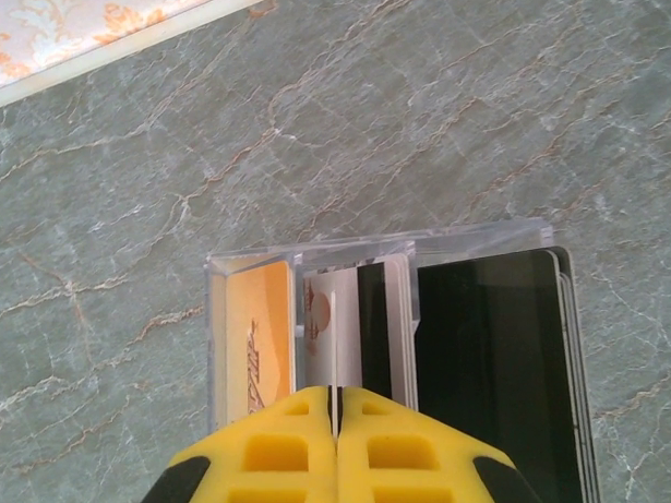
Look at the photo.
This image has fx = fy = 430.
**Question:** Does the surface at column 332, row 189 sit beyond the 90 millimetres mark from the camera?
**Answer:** Yes.

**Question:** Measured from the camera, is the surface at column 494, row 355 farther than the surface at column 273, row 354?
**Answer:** No.

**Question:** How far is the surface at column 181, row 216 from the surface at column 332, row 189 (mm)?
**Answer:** 70 millimetres.

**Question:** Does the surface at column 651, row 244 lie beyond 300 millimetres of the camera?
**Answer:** No.

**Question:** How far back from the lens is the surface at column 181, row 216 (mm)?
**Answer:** 193 millimetres.

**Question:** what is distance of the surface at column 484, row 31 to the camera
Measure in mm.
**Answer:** 177 millimetres.

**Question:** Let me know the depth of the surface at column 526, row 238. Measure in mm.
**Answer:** 162 millimetres.

